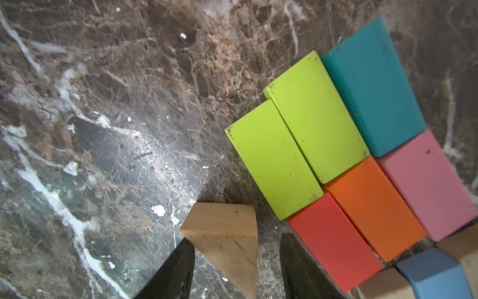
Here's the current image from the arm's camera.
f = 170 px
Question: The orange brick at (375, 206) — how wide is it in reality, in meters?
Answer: 0.029 m

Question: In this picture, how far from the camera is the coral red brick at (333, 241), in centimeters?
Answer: 10.1 cm

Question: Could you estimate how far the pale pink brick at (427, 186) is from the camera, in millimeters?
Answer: 94 mm

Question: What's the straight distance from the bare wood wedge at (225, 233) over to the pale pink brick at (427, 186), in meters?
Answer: 0.115 m

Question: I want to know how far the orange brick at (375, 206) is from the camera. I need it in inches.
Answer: 3.8 in

